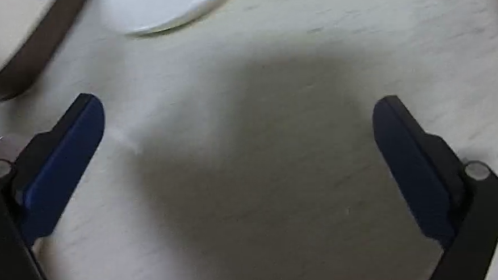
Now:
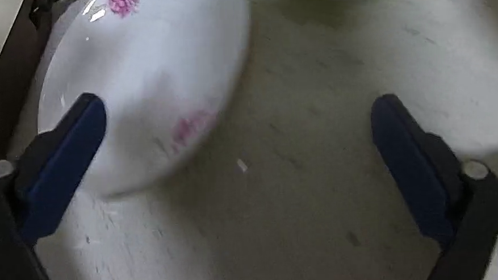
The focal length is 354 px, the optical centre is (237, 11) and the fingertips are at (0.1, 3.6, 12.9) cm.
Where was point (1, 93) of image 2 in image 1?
[63, 8]
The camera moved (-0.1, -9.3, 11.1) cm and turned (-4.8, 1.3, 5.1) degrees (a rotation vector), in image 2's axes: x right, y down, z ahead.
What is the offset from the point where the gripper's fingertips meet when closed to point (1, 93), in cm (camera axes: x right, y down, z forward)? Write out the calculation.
In image 1: (63, 8)
Lens distortion: too large to triangulate
Depth: about 24.3 cm
Right of the camera: about -19.8 cm
Down from the camera: about 6.9 cm
From the fingertips = (right, down, depth) - fingertips = (-19.8, 6.9, 24.3) - (0.1, 3.6, 12.9) = (-19.9, 3.3, 11.4) cm
Between the fingers? no
